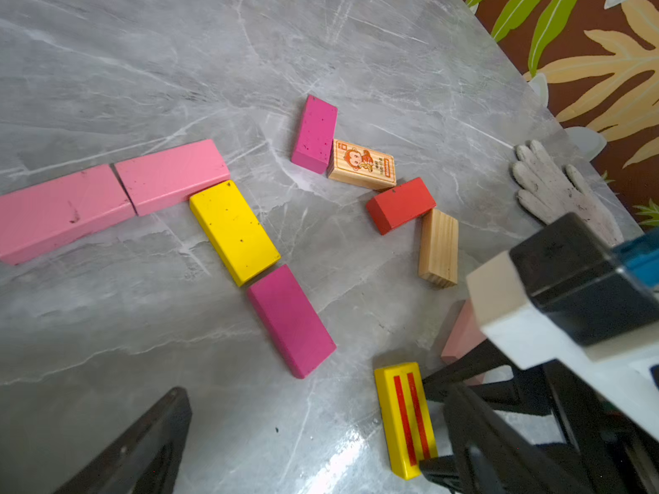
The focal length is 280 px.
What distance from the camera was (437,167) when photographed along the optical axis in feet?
0.988

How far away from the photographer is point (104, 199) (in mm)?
150

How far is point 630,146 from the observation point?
1.510 ft

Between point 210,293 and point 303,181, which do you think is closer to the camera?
point 210,293

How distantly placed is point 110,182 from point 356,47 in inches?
11.09

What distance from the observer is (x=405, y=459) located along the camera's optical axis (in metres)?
0.175

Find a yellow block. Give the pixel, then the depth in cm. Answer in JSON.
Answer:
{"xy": [233, 231], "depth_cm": 17.4}

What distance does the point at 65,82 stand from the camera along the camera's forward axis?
175 mm

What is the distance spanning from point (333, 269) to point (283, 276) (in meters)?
0.046

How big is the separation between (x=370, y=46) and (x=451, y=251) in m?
0.240

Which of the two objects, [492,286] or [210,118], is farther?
[210,118]

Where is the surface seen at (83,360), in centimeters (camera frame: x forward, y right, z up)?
(13.7, -12.4, -5.4)

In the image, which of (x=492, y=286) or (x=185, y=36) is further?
(x=185, y=36)

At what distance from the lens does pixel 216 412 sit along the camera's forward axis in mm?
153

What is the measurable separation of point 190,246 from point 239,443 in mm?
110

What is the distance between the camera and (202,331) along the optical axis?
0.163m

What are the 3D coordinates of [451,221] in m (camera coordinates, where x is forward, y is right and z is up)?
(0.262, 0.111, 0.022)

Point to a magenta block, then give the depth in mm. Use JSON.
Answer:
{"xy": [290, 319], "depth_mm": 172}

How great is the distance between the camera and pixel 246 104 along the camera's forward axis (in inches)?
8.98
